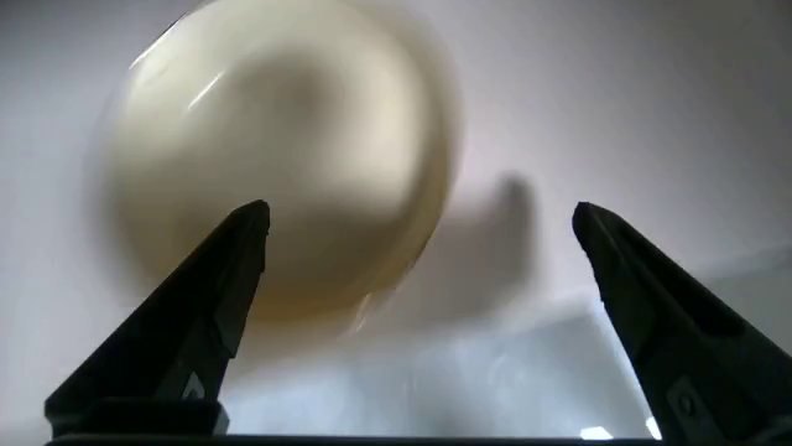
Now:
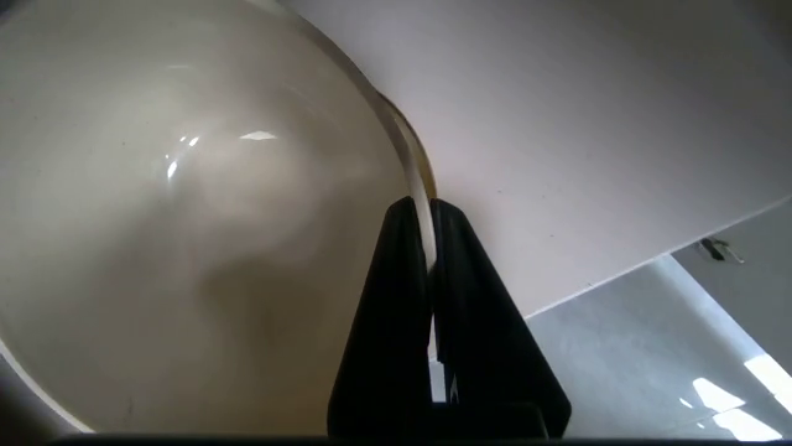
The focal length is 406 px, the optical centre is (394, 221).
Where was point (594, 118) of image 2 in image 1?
[611, 123]
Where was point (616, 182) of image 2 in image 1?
[616, 193]
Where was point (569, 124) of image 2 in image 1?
[585, 123]
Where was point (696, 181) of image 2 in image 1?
[689, 211]
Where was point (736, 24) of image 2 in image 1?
[759, 71]
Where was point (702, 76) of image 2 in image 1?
[719, 111]
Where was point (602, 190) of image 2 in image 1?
[600, 197]
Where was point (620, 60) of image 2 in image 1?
[649, 73]
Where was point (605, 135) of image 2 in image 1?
[617, 143]
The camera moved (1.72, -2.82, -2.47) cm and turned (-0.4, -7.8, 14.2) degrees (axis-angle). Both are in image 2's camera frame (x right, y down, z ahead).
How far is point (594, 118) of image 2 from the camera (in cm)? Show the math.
Same point in image 1: (611, 123)
Lens distortion: small
With the camera's turn undone = (611, 123) rotated by (0.4, 7.8, -14.2) degrees = (653, 50)
Shift in y = 50 - 118 = -68 px
Pixels from centre = 50 - 221 = -171 px
Depth = (focal length * move down - pixels from centre * move ahead) / shift = (406 * (-2.82) - (-171) * (-2.47)) / (-68) = (-1144.92 - 422.37) / (-68) = -1567.29 / (-68) = 23.0 cm
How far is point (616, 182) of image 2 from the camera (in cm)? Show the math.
Same point in image 1: (616, 193)
Lens distortion: small
With the camera's turn undone = (616, 193) rotated by (0.4, 7.8, -14.2) degrees = (678, 122)
Shift in x = 678 - 616 = 62 px
Pixels from centre = 678 - 394 = 284 px
Depth = (focal length * move right - pixels from centre * move ahead) / shift = (406 * 1.72 - 284 * (-2.47)) / 62 = (698.32 - (-701.48)) / 62 = 1399.8 / 62 = 22.6 cm
